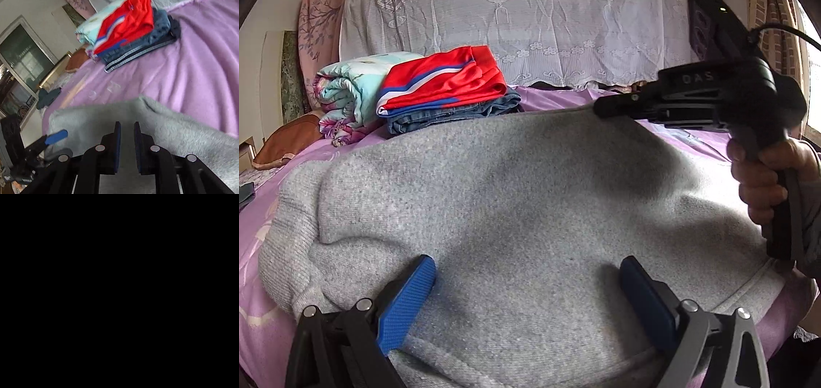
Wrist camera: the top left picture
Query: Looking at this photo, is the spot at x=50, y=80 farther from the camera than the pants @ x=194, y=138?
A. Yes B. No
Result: A. Yes
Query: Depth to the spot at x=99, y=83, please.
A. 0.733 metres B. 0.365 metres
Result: B. 0.365 metres
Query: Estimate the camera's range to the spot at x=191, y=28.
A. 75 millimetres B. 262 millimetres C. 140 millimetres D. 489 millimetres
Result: B. 262 millimetres
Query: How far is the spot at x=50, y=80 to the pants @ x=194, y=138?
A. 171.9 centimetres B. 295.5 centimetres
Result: A. 171.9 centimetres
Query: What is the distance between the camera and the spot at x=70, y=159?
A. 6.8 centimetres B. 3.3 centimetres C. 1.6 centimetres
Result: A. 6.8 centimetres
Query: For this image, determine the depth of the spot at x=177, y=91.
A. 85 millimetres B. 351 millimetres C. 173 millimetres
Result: C. 173 millimetres
